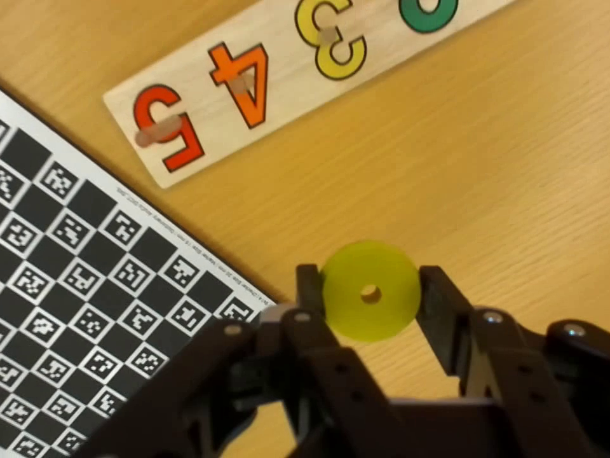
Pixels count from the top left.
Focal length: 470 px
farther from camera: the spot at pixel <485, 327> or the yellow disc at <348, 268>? The yellow disc at <348, 268>.
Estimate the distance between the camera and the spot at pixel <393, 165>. Roughly 0.251 meters.
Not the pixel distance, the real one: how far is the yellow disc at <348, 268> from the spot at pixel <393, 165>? Roughly 0.109 meters.
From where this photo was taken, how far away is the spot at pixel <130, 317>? Roughly 0.268 meters.
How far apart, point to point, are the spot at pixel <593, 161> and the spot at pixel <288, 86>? Roughly 0.167 meters.
